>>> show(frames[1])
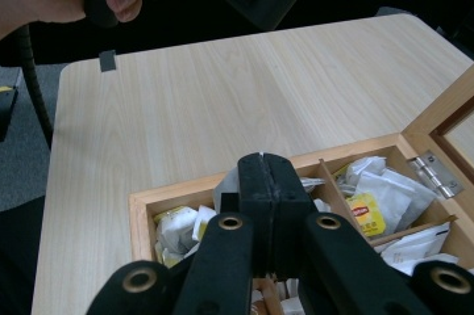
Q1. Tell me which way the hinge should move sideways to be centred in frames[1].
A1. left

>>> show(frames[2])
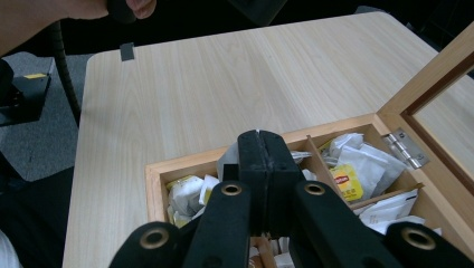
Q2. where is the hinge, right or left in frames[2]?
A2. right

